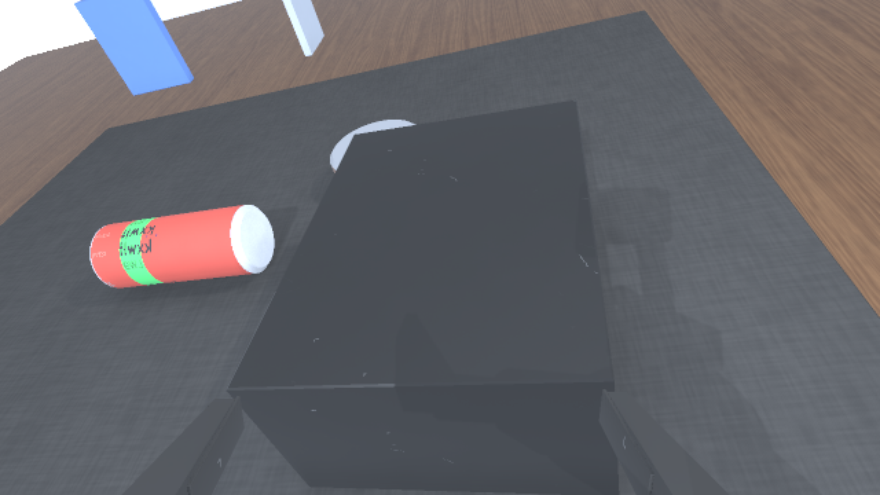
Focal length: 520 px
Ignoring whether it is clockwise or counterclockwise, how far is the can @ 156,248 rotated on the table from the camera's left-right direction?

Approx. 6 degrees.

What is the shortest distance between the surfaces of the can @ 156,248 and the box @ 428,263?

Approx. 9.4 cm.

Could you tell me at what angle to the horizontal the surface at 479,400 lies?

Approx. 90 degrees.

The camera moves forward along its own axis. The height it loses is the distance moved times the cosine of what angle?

Approx. 51 degrees.

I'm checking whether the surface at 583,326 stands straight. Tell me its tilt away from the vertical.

Approx. 90 degrees.

